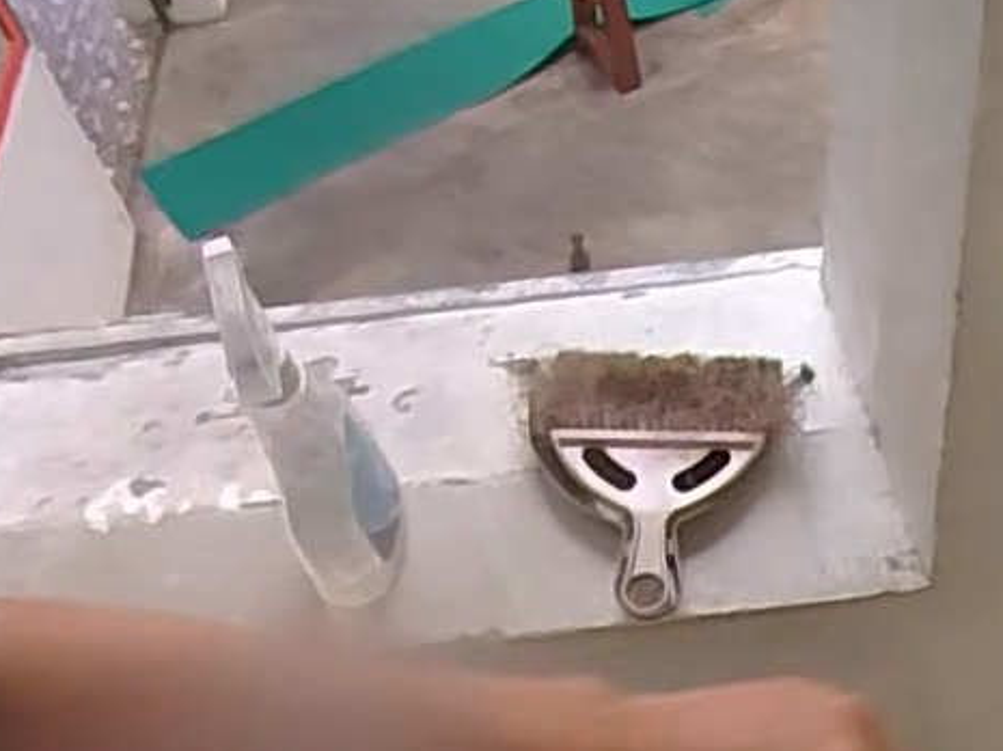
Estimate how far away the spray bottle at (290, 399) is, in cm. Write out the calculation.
Edges: (222, 235), (362, 609)
Physical size ≈ 21.8 cm
Size in pixels = sqrt((362 - 222)^2 + (609 - 235)^2) = 399 px
Focal length ≈ 1290 px
Distance from the camera = focal length * physical size / size in pixels = 1290 * 21.8 / 399 = 70.5 cm
